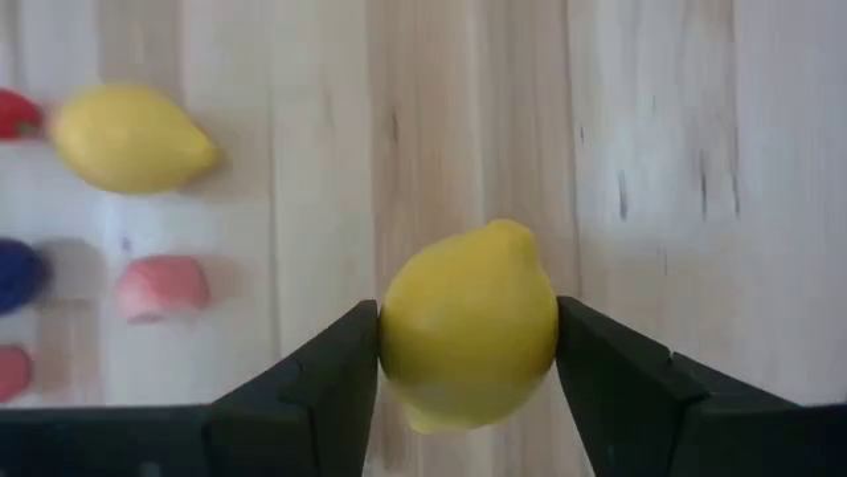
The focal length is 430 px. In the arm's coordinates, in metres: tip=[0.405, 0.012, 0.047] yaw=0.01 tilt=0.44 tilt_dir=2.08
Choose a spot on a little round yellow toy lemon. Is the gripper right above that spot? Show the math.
Little round yellow toy lemon: pixel (466, 325)
Where the gripper would land: (467, 314)
Gap right in the image ≈ 0.002 m
Gap up in the image ≈ 0.001 m
Image right, in the arm's axes = (cos(yaw), sin(yaw)) = (cos(0.01), sin(0.01)) = (1.000, 0.010)
Image up, in the arm's axes = (-sin(yaw), cos(yaw)) = (-0.010, 1.000)
Move = gap right × image right + gap up × image up = 0.002 × (1.000, 0.010) + 0.001 × (-0.010, 1.000) = (0.002, 0.001) m
New position = tip + move = (0.405, 0.012) + (0.002, 0.001) = (0.407, 0.013) m
Distance to move = √(0.002² + 0.001²) = 0.002 m
Lined up (within 0.02 m)? 0.002 < 0.02, so yes
